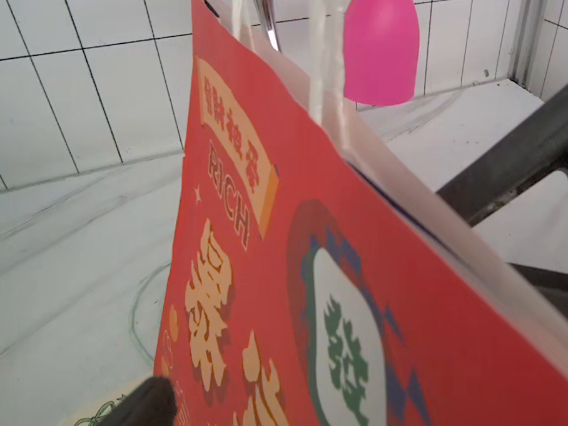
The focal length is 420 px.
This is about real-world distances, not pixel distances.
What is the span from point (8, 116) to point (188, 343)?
0.465 meters

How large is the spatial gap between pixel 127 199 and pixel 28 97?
164 millimetres

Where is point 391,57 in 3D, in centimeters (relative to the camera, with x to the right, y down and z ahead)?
(9.5, -12.7, 34.4)

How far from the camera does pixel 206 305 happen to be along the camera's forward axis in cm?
16.6

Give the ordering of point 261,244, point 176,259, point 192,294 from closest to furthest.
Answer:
point 261,244 < point 192,294 < point 176,259

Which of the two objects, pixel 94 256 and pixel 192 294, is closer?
pixel 192 294

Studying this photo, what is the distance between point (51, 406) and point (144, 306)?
3.24 inches

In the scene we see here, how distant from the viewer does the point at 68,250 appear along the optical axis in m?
0.452

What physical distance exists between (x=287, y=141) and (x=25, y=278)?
407mm

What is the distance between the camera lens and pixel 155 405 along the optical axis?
98 millimetres

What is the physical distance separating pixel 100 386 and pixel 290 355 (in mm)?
282

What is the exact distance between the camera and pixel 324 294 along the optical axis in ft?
0.308

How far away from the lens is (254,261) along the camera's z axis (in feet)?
0.413

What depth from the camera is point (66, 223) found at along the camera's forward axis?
0.483 metres

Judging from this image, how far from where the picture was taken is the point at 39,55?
50.2cm

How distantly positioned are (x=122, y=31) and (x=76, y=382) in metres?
0.348

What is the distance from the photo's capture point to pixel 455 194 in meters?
0.099

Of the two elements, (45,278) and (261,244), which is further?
(45,278)

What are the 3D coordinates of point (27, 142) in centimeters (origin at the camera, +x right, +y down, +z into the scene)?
(-29.5, -8.3, 55.5)

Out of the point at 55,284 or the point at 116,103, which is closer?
the point at 55,284

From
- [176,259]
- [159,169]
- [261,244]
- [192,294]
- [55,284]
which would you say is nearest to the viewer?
[261,244]

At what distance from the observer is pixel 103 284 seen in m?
0.417

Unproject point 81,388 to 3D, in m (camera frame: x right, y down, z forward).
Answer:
(-0.139, 0.113, 0.350)
